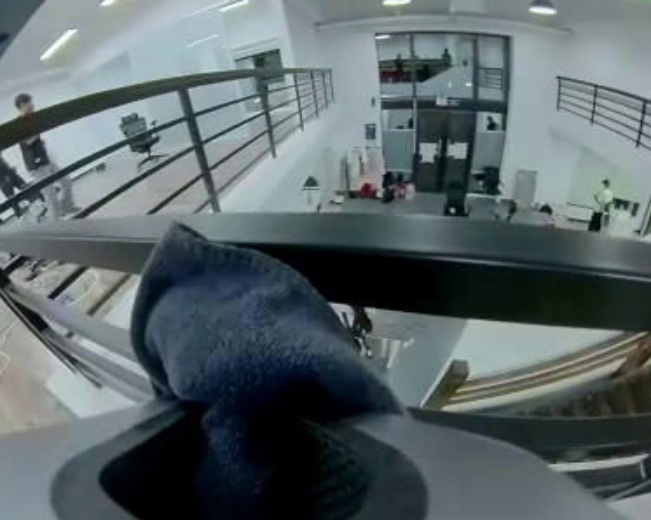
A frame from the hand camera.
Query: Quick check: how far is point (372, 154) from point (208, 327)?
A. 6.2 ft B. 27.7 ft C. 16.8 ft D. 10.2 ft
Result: B. 27.7 ft
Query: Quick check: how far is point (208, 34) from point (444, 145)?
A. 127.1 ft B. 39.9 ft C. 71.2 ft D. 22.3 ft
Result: D. 22.3 ft
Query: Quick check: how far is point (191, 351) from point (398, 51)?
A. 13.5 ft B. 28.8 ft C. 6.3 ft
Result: B. 28.8 ft
